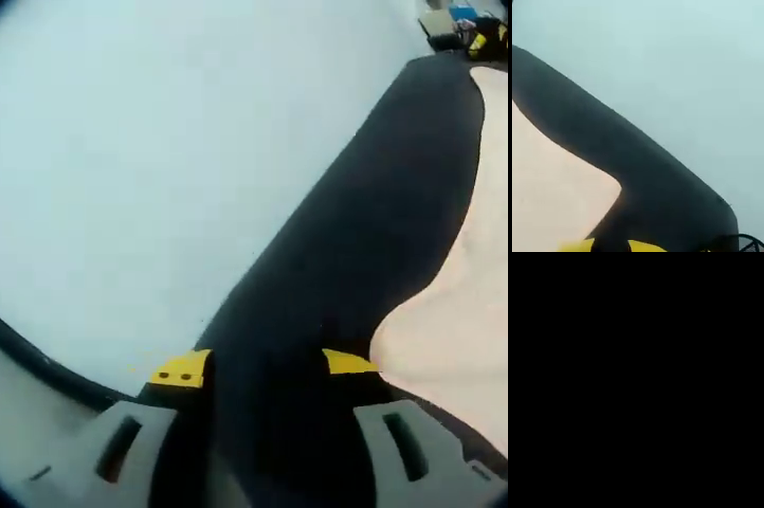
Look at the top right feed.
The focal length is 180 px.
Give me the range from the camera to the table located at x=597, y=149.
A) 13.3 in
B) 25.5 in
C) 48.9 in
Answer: A)
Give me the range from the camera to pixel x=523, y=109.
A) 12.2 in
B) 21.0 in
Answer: A)
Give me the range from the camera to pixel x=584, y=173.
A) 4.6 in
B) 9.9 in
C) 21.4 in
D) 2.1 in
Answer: B)
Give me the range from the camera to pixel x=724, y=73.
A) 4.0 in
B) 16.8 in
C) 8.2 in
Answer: B)
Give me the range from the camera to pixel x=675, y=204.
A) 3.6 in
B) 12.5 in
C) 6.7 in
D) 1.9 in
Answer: B)
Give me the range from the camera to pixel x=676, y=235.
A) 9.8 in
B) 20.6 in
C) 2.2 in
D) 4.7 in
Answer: A)
